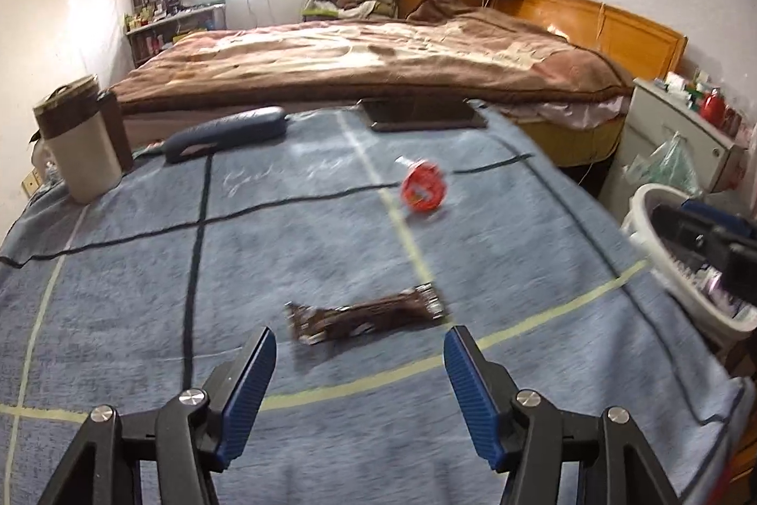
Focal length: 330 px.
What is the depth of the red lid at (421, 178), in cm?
25.9
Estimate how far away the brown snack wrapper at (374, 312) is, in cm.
19.5
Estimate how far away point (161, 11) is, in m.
1.65
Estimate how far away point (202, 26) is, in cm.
179.0
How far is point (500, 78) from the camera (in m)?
0.78
